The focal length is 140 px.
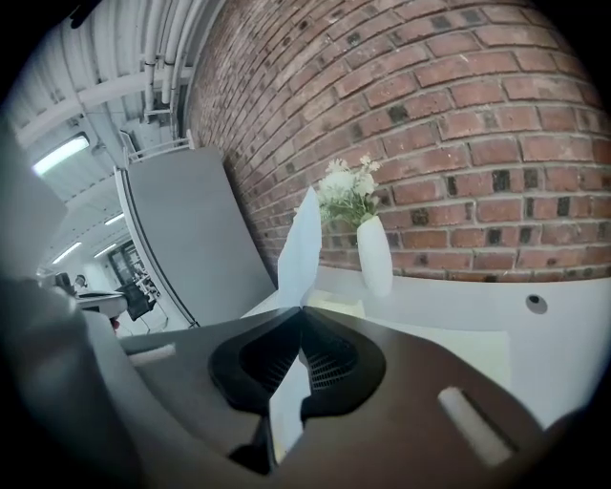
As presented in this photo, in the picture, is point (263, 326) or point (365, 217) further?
point (365, 217)

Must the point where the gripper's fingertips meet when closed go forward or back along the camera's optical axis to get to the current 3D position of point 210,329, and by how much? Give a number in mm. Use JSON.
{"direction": "back", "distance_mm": 46}

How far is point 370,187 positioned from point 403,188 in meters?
0.102

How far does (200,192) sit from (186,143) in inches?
36.71

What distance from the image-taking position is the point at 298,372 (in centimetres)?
22.5

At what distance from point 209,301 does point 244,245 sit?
0.363m

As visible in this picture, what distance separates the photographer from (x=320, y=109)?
317mm

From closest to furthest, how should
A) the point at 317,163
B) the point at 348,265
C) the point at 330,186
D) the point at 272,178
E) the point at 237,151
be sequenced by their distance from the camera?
the point at 330,186, the point at 317,163, the point at 348,265, the point at 272,178, the point at 237,151

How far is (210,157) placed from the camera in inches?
25.66

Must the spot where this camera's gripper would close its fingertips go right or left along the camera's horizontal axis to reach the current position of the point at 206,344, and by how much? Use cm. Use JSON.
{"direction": "left", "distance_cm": 3.4}

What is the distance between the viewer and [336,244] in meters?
0.508

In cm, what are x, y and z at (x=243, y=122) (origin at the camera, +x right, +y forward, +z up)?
(-28.6, 53.8, 55.6)

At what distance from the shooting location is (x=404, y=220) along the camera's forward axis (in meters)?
0.316

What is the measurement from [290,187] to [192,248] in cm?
55.9

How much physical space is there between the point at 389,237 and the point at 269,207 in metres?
0.544

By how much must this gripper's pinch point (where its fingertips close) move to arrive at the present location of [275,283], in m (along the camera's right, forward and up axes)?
(-0.204, 0.897, -0.257)

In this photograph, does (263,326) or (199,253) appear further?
(199,253)

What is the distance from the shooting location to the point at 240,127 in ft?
1.868

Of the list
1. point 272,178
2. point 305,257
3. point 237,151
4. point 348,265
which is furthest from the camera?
point 237,151

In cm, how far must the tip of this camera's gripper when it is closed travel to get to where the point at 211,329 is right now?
6.3

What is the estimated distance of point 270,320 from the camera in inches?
3.36

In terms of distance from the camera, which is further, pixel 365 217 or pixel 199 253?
pixel 199 253

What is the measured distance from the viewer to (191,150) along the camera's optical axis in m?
0.573

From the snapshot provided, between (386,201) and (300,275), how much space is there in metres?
0.323

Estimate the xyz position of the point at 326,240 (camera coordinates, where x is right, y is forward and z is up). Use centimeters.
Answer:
(8.3, 53.0, 0.0)

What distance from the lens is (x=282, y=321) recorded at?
0.087m

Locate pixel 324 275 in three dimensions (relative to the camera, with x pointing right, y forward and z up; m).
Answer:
(0.075, 0.542, -0.136)
